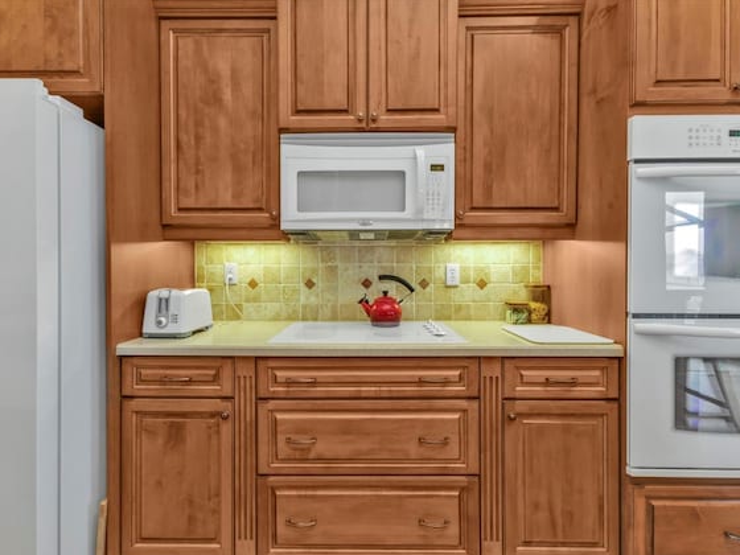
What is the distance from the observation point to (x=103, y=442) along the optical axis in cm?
172

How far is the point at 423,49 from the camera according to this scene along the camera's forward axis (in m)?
1.96

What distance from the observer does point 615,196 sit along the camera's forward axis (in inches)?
68.5

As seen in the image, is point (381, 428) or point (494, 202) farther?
point (494, 202)

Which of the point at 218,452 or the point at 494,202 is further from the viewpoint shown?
the point at 494,202

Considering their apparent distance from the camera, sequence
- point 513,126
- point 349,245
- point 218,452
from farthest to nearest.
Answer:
1. point 349,245
2. point 513,126
3. point 218,452

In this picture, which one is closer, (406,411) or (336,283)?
(406,411)

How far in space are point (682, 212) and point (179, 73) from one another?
2.00m

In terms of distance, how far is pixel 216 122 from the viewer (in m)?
2.00

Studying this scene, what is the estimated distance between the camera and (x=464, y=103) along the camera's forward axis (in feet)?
6.60

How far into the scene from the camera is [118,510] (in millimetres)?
1696

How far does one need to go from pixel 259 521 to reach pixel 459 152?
164 cm

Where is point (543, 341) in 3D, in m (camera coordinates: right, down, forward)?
(0.64, 0.24, 1.76)

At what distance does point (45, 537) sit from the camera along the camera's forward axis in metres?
1.49

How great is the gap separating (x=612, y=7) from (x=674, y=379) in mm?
1362

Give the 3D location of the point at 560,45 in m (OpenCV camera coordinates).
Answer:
(0.80, -0.97, 2.01)

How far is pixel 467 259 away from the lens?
239 centimetres

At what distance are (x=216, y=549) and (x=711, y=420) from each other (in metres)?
1.80

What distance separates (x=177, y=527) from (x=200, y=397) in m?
0.48

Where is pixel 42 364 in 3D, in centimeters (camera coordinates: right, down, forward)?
(-102, 27, 146)

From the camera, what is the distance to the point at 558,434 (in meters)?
1.72

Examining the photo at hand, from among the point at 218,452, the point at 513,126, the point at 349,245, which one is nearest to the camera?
the point at 218,452

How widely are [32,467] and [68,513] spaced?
25 centimetres
